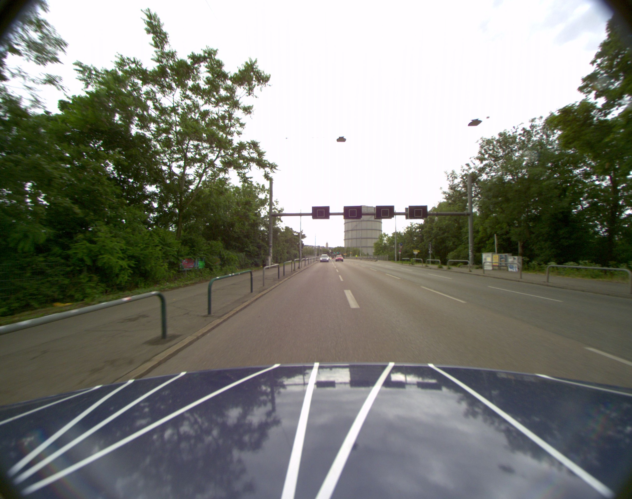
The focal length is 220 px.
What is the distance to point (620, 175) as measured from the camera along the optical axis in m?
9.32

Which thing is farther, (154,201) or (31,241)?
(154,201)

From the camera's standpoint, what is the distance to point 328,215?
22.0 meters

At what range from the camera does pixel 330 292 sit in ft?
30.6

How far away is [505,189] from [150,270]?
24427 millimetres

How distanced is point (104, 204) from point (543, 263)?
37865 mm

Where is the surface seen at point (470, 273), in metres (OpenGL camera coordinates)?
(11.61, -1.65, -16.84)

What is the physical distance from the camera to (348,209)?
71.9 feet

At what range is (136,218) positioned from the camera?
920 cm

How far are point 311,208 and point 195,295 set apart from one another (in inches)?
560

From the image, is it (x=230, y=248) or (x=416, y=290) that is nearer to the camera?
(x=416, y=290)

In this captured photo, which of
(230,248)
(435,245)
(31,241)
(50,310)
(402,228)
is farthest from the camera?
(402,228)

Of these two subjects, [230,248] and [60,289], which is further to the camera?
[230,248]

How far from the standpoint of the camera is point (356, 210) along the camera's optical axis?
21837 millimetres

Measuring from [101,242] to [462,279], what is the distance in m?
17.9

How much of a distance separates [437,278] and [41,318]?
16904mm

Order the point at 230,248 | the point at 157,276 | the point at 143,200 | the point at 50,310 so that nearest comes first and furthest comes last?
the point at 50,310 < the point at 157,276 < the point at 143,200 < the point at 230,248

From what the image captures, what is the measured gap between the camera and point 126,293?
8782 mm

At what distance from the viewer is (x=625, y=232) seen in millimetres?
24584

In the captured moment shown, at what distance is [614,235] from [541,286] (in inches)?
1091

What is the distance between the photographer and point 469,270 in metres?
20.3

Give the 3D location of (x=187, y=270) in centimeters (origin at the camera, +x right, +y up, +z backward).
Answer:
(-720, -100, -1229)

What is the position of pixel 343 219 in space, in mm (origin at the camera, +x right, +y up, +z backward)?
(2645, 3285, -22528)
